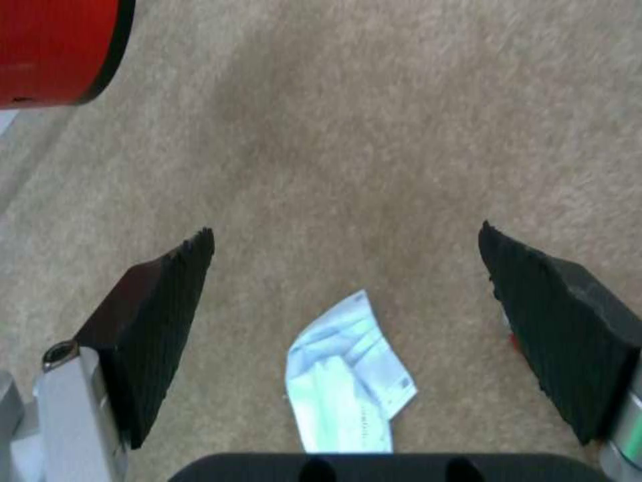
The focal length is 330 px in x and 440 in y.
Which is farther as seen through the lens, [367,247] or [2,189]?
[2,189]

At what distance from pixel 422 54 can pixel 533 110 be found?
11.9 cm

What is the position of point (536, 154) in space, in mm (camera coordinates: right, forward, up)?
(195, 292, 61)

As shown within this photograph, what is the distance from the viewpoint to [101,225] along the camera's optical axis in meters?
0.43

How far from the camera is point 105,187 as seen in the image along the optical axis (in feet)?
1.46

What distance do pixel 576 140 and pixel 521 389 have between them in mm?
172

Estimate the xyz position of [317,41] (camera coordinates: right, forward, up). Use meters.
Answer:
(-0.003, 0.397, 0.186)

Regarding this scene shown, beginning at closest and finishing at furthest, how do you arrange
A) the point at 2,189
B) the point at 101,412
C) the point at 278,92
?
the point at 101,412
the point at 278,92
the point at 2,189

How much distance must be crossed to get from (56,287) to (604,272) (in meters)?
0.60

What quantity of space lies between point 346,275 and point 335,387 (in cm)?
8.2

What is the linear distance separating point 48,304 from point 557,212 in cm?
58.6

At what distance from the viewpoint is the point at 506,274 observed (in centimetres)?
10.7

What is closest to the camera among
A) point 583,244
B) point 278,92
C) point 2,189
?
point 583,244

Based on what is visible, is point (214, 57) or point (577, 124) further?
point (214, 57)

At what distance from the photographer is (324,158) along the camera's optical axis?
0.36 metres

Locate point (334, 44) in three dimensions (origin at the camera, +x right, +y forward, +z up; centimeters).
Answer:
(1.7, 38.9, 18.0)

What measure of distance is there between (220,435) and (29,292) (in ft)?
1.10

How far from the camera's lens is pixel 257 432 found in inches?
12.04

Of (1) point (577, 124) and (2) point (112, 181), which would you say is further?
(2) point (112, 181)

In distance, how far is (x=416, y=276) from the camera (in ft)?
0.98

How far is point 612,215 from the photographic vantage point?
264 millimetres

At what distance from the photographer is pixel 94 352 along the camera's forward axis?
0.07m

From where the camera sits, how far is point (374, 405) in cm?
26.2
